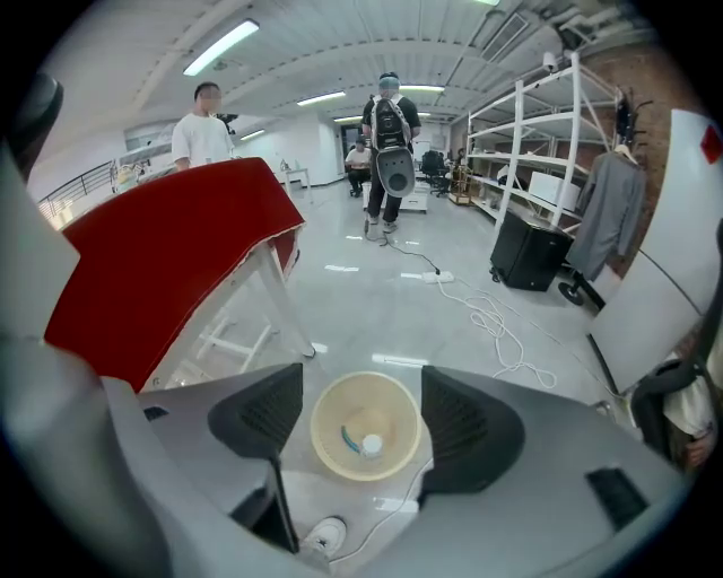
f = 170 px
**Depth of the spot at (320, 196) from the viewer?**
about 155.7 in

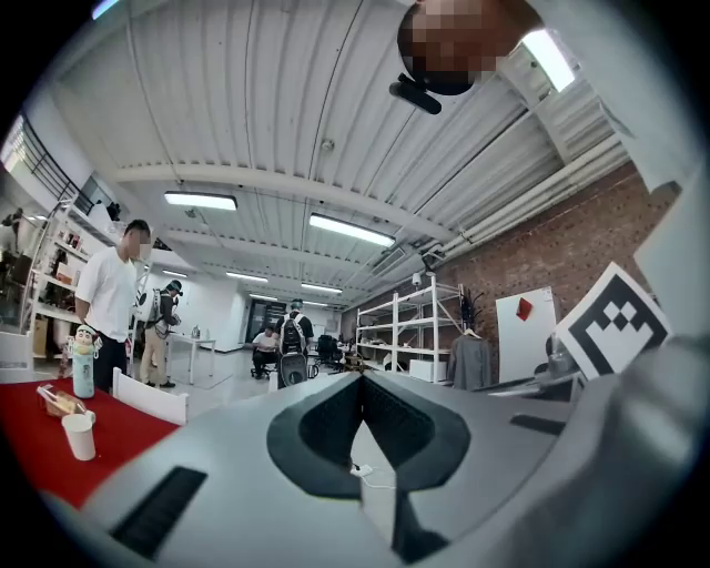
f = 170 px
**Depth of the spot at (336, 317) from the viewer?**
about 232.4 in

